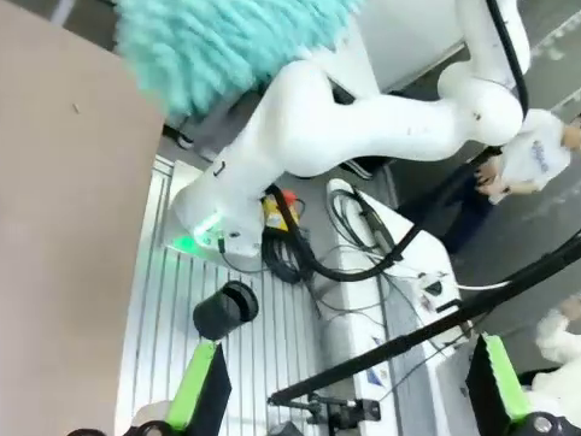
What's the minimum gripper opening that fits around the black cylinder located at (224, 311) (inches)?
2.5 inches

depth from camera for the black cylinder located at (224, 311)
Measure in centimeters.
63.6 centimeters

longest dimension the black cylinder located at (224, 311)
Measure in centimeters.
10.6 centimeters

